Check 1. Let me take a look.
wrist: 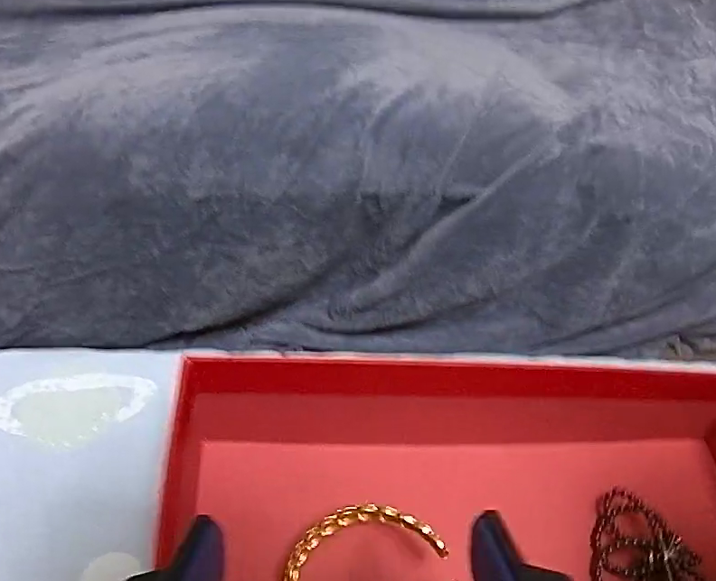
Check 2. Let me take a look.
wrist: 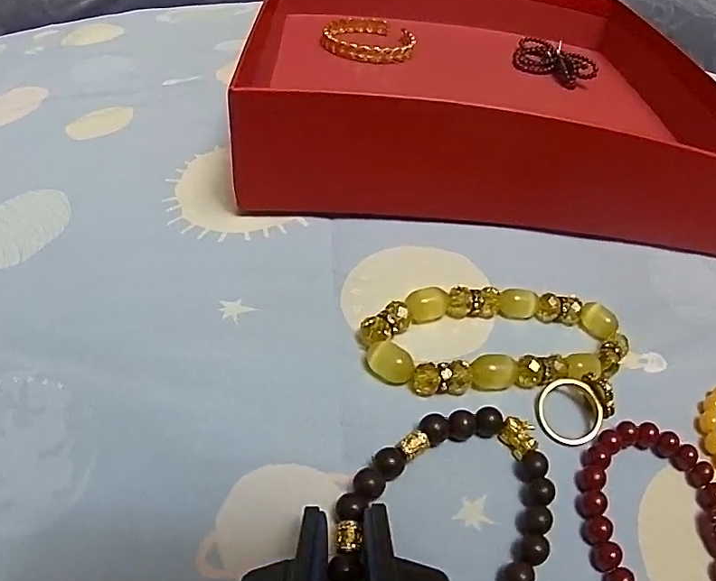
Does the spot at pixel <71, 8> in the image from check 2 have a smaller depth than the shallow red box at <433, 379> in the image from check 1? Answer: No.
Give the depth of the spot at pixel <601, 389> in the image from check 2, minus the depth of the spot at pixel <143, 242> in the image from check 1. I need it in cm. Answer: -45.7 cm.
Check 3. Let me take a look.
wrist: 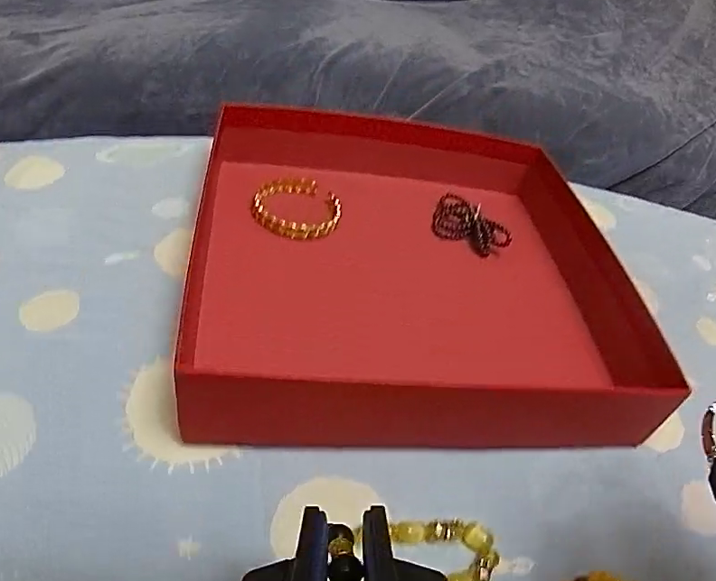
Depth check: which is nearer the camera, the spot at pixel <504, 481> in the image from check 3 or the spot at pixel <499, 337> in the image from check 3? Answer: The spot at pixel <504, 481> in the image from check 3.
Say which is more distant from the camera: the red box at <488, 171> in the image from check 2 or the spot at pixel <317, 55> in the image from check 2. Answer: The spot at pixel <317, 55> in the image from check 2.
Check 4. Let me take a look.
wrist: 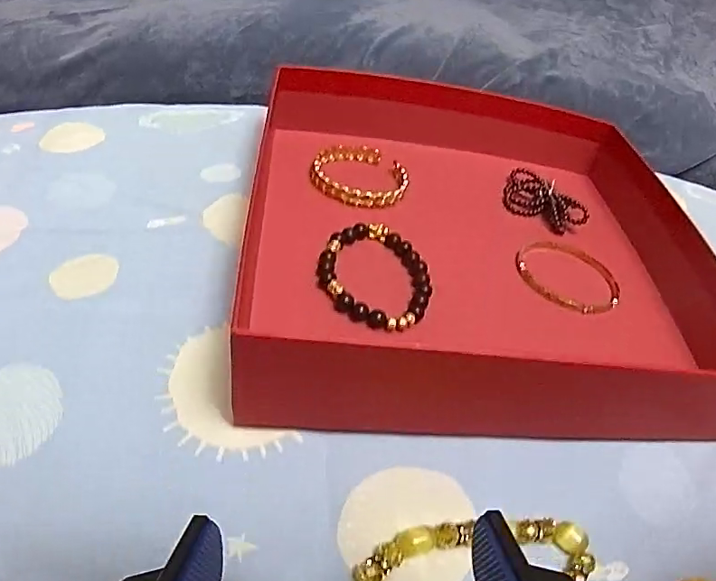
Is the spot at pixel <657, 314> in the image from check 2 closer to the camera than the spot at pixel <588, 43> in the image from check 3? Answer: Yes.
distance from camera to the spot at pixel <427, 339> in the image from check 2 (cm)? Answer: 16.6 cm.
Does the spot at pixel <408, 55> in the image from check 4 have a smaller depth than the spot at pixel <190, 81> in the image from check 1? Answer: No.
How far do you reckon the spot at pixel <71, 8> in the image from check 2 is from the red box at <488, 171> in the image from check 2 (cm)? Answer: 78.8 cm.
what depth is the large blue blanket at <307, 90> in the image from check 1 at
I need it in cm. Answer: 59.7 cm.
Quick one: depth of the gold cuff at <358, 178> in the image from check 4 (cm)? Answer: 33.2 cm.
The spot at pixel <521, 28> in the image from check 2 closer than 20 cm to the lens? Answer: No.
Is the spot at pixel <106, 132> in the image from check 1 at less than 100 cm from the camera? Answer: Yes.
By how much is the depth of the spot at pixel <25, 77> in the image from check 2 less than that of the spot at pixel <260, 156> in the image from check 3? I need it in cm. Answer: 9.7 cm.
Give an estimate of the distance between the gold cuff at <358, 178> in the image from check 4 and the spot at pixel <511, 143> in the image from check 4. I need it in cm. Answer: 12.3 cm.
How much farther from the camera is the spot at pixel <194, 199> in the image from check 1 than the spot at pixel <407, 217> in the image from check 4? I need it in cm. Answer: 27.6 cm.
